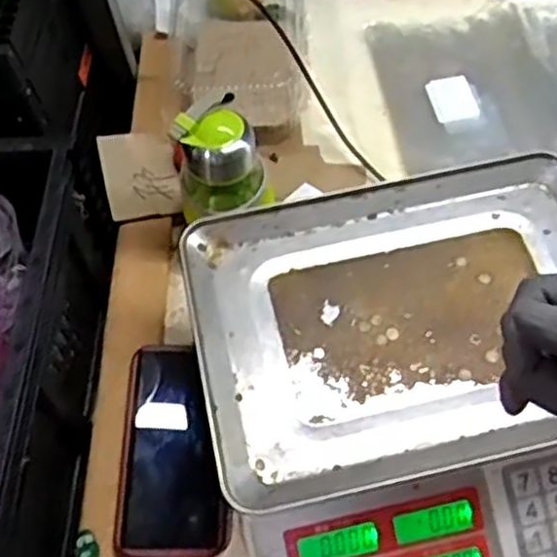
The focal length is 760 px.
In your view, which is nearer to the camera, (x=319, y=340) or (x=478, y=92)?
(x=319, y=340)

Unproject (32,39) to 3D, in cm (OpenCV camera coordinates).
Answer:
(-20.9, -20.4, 64.5)

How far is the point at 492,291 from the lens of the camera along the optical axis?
0.576 m

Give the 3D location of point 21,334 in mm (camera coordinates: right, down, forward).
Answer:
(-178, 38, 534)

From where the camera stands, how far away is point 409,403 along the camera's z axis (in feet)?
1.737

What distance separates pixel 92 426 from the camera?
626mm

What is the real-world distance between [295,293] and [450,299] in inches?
4.64

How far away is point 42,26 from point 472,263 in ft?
1.423

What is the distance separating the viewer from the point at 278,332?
0.566 meters

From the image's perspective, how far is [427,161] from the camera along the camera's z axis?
0.785 m

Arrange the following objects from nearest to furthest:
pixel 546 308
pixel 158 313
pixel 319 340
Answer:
pixel 546 308 → pixel 319 340 → pixel 158 313

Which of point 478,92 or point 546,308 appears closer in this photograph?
point 546,308

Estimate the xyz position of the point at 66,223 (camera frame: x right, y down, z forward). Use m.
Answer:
(-0.175, -0.046, 0.632)

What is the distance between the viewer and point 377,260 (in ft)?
1.958

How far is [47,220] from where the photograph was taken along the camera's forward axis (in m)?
0.575

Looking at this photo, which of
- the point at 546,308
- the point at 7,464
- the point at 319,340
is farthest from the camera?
the point at 319,340

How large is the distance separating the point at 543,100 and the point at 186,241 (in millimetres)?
461

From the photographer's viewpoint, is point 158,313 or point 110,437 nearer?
point 110,437

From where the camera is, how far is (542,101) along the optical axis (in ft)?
2.684

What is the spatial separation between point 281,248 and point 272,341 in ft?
0.274

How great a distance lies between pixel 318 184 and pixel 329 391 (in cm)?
29.9

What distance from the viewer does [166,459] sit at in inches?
23.64

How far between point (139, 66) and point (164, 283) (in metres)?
0.292
